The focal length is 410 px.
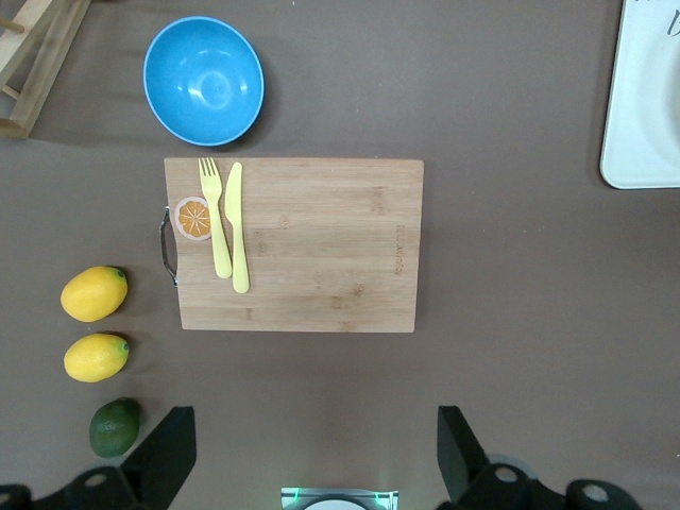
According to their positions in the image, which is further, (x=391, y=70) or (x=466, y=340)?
(x=466, y=340)

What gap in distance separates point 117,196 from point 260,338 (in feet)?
0.894

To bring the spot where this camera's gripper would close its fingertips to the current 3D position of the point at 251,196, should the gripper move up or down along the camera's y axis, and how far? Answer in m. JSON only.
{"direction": "up", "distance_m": 0.144}

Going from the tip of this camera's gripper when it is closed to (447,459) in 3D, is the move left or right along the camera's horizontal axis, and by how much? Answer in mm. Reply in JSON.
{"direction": "right", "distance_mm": 44}

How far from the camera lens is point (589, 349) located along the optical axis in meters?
0.598

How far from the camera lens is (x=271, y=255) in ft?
1.799

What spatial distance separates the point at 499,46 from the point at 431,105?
104 mm

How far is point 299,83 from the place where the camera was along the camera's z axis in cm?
50.2

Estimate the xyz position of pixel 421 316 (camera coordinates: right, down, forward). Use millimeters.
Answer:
(111, 80, 585)

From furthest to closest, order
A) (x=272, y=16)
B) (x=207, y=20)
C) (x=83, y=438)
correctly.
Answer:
(x=83, y=438), (x=272, y=16), (x=207, y=20)

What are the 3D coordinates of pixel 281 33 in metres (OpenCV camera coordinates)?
(-0.074, -0.269, 0.487)

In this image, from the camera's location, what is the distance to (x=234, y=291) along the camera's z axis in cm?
56.2

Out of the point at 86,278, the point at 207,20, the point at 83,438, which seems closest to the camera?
the point at 207,20

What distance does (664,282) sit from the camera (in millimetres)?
570

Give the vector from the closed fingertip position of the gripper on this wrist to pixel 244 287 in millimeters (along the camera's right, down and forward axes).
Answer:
(-123, -25, 393)

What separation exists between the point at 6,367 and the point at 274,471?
433mm

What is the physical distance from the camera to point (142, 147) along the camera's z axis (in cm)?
52.3

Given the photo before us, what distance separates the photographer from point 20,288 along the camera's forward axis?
575 millimetres

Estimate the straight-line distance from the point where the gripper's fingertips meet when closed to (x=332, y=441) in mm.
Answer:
526

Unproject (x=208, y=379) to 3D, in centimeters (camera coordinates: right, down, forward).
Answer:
(-20.1, 18.0, 61.3)

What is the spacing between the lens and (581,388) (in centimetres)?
61.6

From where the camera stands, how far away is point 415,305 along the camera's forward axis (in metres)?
0.581

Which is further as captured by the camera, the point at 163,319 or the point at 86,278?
the point at 163,319

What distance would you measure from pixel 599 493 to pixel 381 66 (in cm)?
49.5

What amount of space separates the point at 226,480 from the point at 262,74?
24.15 inches

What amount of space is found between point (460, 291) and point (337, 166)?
0.243 metres

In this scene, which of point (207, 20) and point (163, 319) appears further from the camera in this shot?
point (163, 319)
